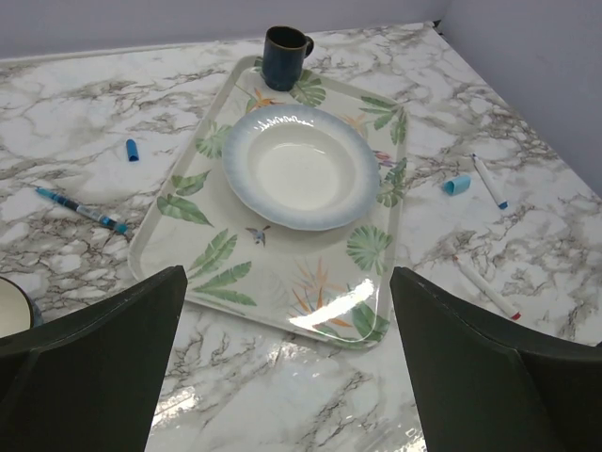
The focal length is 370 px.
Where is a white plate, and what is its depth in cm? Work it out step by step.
Pixel: (297, 165)
Edges: (225, 142), (376, 192)
Size in pixels = sqrt((376 - 225)**2 + (192 - 142)**2) = 159 px
Actual size ~ 20.5 cm
Depth = focal length * actual size / size in pixels = 370 * 20.5 / 159 = 47.7 cm
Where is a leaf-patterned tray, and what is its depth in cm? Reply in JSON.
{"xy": [312, 284], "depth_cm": 44.2}
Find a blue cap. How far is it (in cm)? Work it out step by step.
Pixel: (456, 185)
Edges: (445, 190), (471, 180)
Size in pixels = sqrt((471 - 445)**2 + (190 - 180)**2) = 28 px
Actual size ~ 4.4 cm
Depth = focal length * actual size / size in pixels = 370 * 4.4 / 28 = 58.1 cm
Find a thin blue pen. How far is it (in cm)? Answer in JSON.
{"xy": [85, 211], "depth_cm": 43.2}
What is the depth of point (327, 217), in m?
0.45
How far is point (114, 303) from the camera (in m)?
0.10
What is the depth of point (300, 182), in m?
0.50
